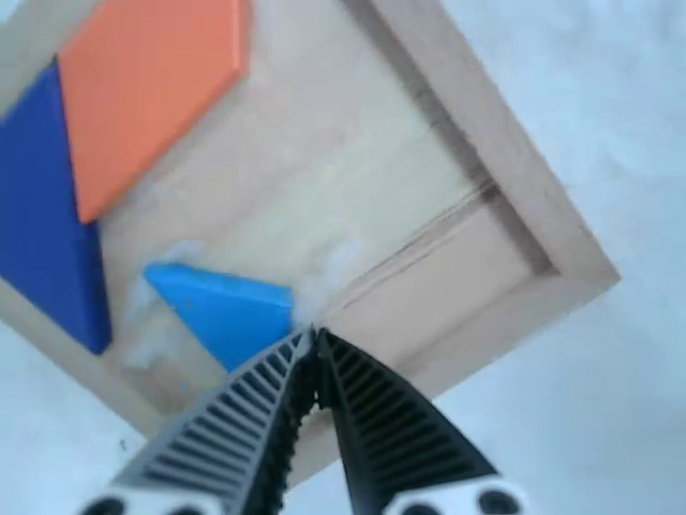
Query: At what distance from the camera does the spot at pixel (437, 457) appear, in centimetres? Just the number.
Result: 9
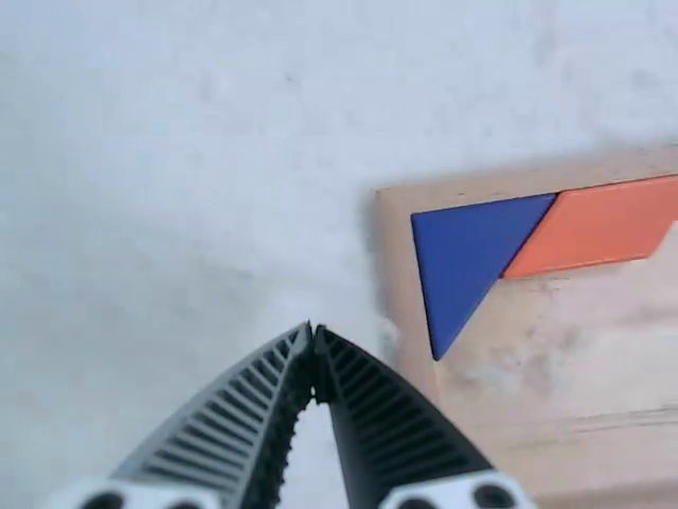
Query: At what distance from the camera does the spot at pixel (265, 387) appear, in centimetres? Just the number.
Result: 10
